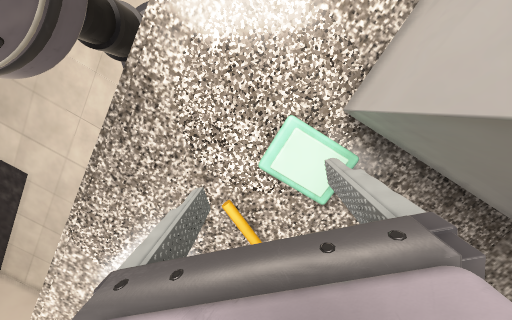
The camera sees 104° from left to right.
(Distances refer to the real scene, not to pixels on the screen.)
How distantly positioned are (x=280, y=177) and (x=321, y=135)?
9.6 cm

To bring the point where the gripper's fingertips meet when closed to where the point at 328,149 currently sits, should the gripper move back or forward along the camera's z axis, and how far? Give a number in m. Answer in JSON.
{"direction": "forward", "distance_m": 0.138}

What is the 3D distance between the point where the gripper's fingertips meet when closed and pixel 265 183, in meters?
0.183

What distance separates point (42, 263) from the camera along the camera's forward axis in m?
1.544

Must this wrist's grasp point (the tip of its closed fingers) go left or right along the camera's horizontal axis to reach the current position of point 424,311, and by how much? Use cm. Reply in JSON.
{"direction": "right", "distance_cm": 2.5}

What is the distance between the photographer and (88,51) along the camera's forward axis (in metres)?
1.129

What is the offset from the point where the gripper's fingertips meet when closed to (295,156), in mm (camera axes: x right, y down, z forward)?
(56, -29, 143)

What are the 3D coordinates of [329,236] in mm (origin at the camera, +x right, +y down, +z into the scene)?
(24, 25, 67)

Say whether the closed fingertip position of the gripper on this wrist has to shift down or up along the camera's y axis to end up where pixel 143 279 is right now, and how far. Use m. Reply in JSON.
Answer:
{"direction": "down", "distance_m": 0.018}

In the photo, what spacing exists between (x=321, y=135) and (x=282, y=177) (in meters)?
0.094

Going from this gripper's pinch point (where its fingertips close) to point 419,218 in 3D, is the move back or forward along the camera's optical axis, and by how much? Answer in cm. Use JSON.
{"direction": "back", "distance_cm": 10.7}

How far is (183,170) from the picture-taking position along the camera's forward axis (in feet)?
1.209

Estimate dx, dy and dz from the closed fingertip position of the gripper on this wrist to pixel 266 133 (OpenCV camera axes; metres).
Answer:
(0.010, -0.068, 0.159)

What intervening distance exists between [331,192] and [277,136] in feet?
0.442

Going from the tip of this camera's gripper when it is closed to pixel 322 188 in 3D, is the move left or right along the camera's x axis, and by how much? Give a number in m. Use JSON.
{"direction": "right", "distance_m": 0.104}

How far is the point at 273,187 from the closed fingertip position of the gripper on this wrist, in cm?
18.7

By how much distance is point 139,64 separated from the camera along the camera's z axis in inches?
12.81

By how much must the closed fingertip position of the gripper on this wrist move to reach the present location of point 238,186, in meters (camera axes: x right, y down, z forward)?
(-0.040, 0.025, 0.186)

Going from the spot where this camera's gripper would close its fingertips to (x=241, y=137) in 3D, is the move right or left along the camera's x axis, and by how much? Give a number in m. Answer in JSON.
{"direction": "left", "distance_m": 0.033}

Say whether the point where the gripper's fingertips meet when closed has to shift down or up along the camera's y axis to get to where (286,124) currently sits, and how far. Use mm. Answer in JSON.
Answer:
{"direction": "up", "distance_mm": 80}
